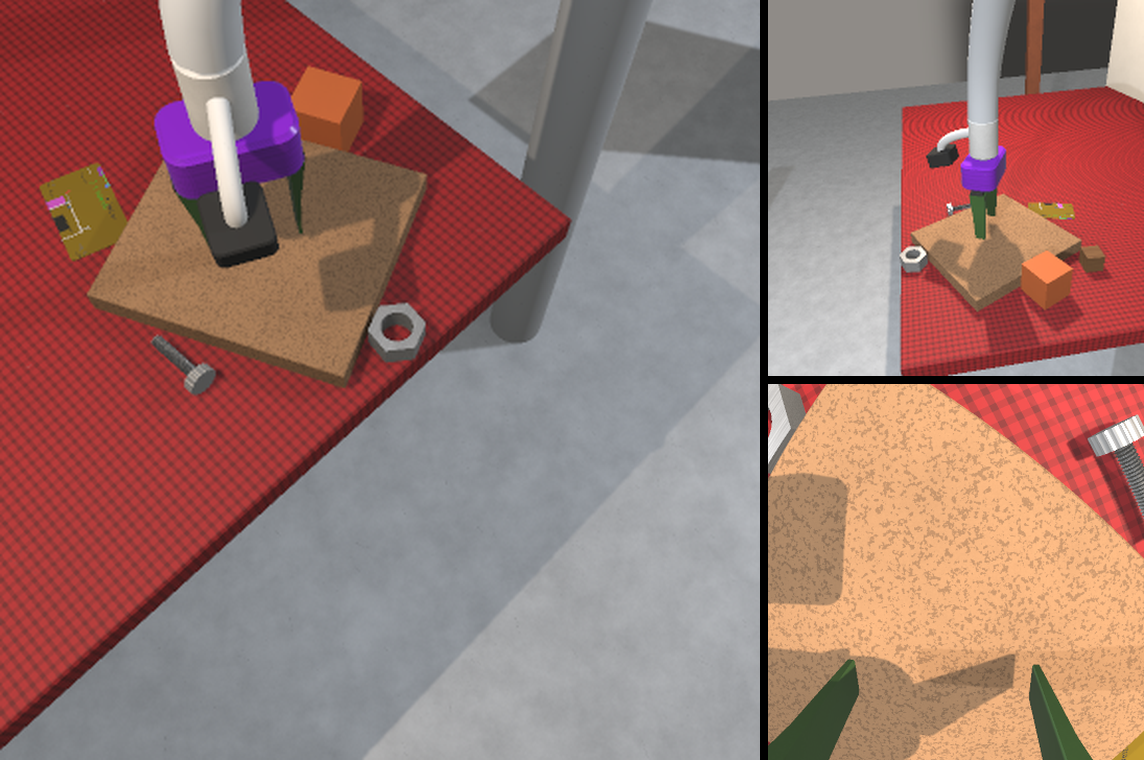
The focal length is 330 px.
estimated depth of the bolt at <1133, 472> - 11.7 cm.
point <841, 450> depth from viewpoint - 11.4 cm.
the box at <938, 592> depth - 12.5 cm.
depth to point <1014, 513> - 11.7 cm.
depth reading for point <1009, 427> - 12.9 cm.
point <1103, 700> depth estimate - 13.5 cm.
